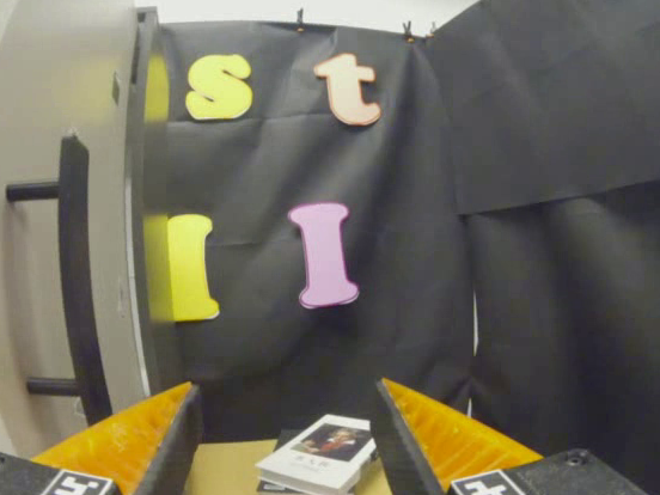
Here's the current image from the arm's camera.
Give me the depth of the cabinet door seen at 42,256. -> Roughly 151 mm
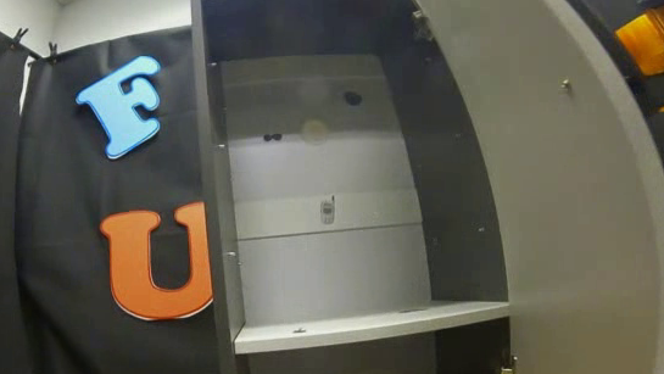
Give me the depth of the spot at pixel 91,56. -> Roughly 1043 mm
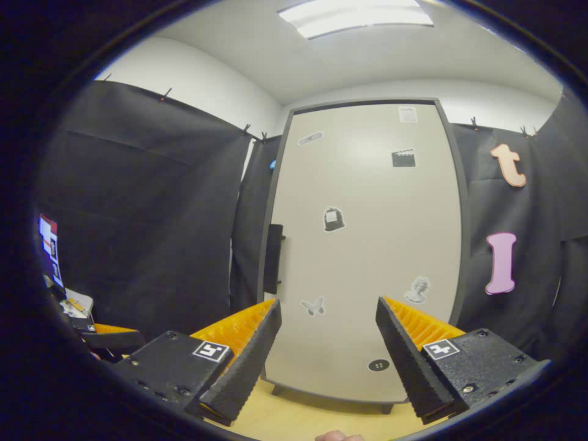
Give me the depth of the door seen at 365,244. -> Roughly 309 mm
